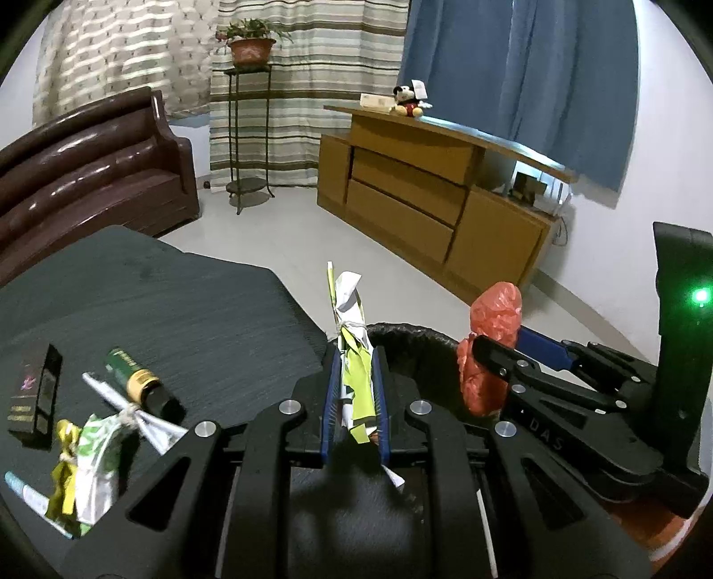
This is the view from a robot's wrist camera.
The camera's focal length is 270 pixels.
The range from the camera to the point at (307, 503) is 10.7cm.
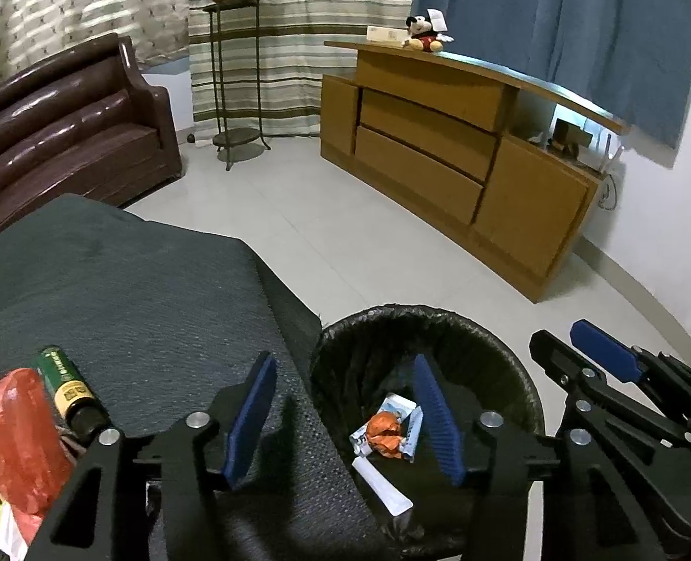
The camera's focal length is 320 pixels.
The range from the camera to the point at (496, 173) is 87.3cm.
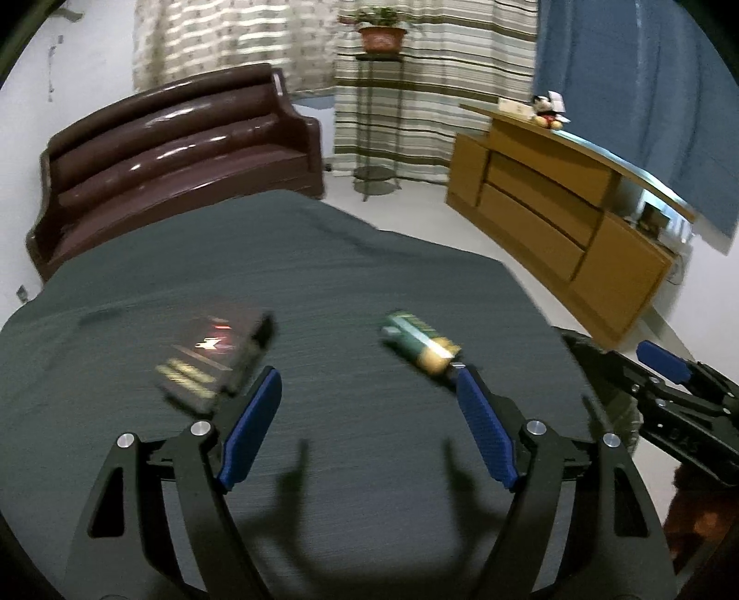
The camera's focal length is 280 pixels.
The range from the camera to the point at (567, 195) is 88.2cm.
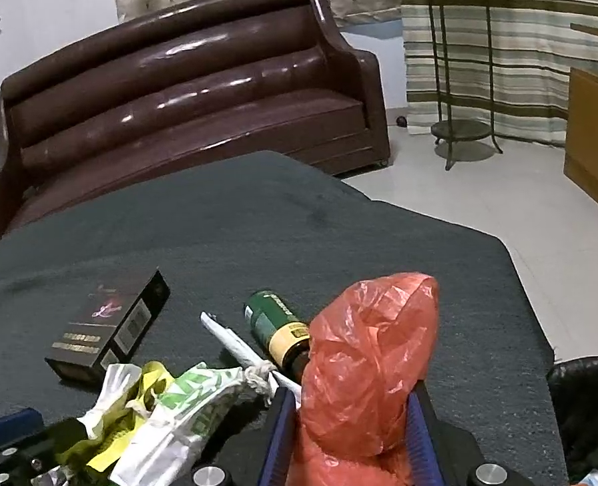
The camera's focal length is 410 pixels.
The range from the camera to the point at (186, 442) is 15.4cm.
